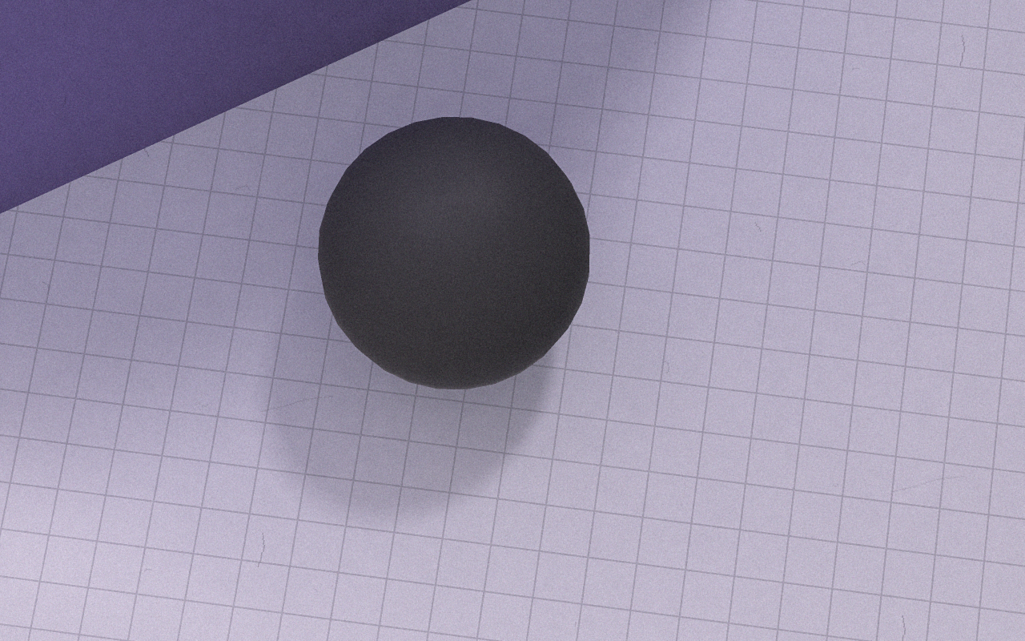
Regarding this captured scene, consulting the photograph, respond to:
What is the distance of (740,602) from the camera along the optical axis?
0.874m

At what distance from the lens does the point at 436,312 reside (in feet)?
2.766

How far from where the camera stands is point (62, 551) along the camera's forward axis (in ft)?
2.890

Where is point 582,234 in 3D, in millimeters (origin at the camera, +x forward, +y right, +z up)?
(862, 17, 21)

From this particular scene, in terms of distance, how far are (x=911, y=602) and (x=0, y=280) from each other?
0.800 ft

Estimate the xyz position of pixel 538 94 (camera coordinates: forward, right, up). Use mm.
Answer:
(925, 7, 59)

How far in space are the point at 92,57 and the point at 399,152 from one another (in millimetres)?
79

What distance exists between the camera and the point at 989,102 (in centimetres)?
92.3

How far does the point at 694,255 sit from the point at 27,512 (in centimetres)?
18.0

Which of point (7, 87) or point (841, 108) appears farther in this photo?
point (841, 108)

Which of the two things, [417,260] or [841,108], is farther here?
[841,108]

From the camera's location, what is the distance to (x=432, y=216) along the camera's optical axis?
2.758ft

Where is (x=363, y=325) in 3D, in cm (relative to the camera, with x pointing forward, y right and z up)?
(85.4, -3.6, -0.1)

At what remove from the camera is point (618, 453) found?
889mm

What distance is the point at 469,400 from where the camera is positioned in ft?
2.934

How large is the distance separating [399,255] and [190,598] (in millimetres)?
105

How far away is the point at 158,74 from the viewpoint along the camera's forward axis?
888 mm

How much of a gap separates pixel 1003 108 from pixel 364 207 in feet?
0.591

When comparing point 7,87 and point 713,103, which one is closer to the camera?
point 7,87

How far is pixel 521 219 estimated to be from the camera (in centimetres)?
84.4

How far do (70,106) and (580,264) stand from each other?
0.133 meters
